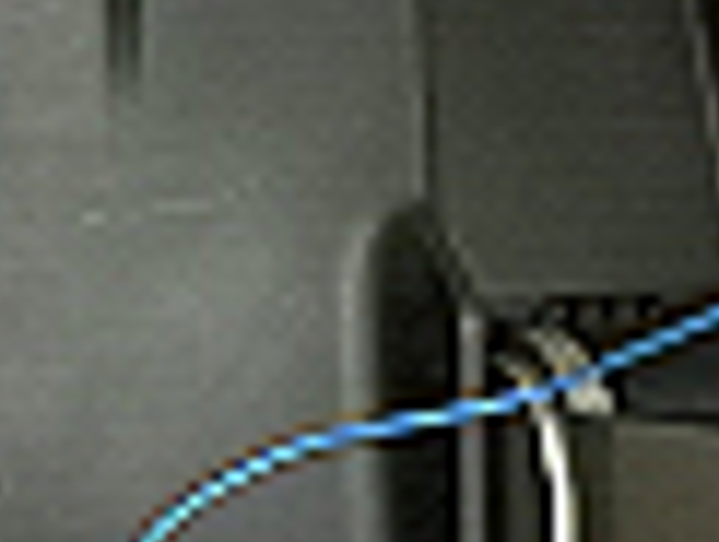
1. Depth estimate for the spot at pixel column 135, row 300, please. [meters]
0.431 m
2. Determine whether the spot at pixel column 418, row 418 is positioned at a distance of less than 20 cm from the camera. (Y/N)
N
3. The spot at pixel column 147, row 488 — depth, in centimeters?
42.1 cm
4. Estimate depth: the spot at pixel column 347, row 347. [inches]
17.5 in
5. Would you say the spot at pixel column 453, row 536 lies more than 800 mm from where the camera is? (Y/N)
N
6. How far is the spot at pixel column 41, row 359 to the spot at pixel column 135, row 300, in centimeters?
4.0 cm
